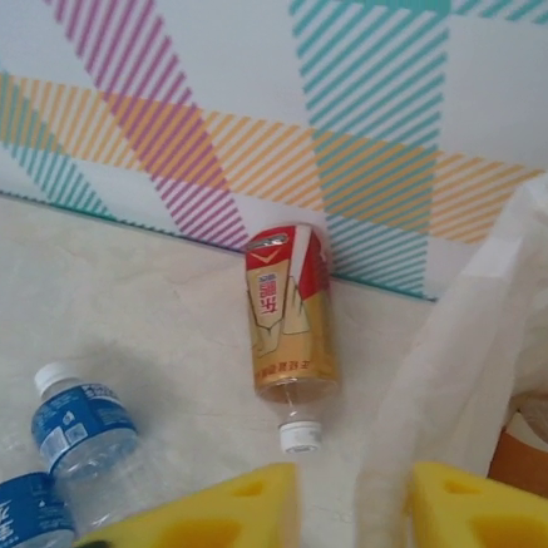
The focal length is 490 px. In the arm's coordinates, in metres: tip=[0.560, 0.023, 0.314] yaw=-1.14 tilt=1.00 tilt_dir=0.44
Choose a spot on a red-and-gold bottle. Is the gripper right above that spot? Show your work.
Red-and-gold bottle: at (287, 314)
Where the gripper would land: (354, 488)
Gap right in the picture ≈ -0.054 m
Gap up in the picture ≈ 0.171 m
Picture right, in the arm's axes = (cos(yaw), sin(yaw)) = (cos(-1.14), sin(-1.14)) = (0.418, -0.909)
Picture up, in the arm's axes = (-sin(yaw), cos(yaw)) = (0.909, 0.418)
Move = gap right · picture right + gap up · picture up = -0.054 · (0.418, -0.909) + 0.171 · (0.909, 0.418) = (0.133, 0.121) m
New position = tip + move = (0.560, 0.023) + (0.133, 0.121) = (0.693, 0.144) m
Distance to move = √(0.133² + 0.121²) = 0.180 m
Lined up (within 0.02 m)? 0.180 ≥ 0.02, so no
